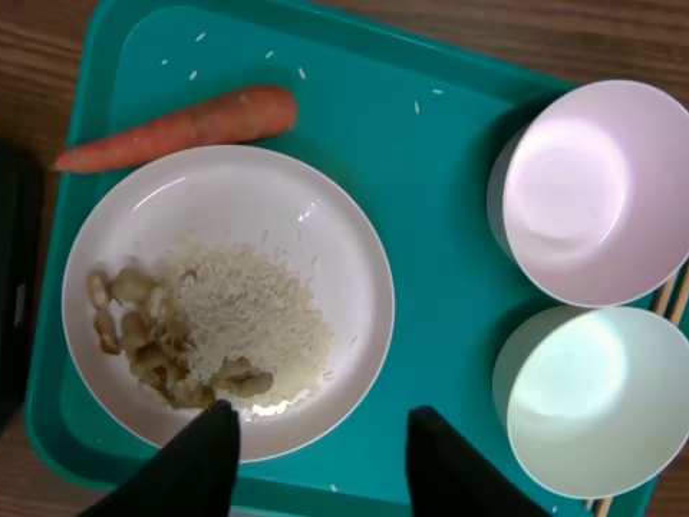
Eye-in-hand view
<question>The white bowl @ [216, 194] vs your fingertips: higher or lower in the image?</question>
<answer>Higher.</answer>
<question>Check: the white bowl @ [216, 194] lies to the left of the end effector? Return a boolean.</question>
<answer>True</answer>
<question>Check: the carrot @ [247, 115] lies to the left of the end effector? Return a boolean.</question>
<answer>True</answer>
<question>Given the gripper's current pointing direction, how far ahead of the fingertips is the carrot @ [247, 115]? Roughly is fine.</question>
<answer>~7 inches.</answer>
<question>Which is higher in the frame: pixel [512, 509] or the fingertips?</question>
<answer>The fingertips.</answer>
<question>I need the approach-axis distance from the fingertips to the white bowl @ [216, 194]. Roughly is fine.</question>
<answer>~7 inches.</answer>
